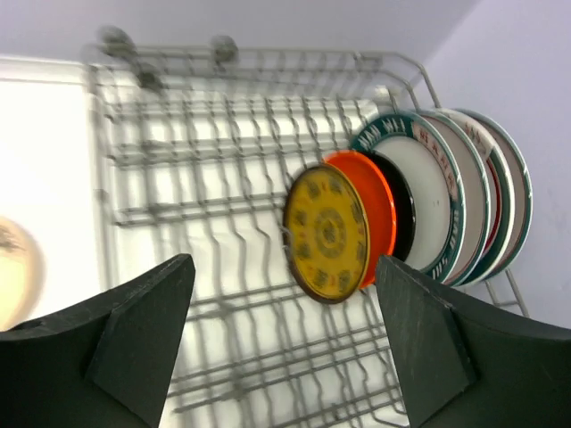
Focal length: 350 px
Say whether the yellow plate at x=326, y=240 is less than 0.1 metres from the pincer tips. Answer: No
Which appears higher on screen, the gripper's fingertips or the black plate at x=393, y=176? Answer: The black plate at x=393, y=176
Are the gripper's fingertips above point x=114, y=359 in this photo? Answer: Yes
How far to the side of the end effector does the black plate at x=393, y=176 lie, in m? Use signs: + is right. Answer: 0.108
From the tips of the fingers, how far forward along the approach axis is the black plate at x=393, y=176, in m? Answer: 0.172
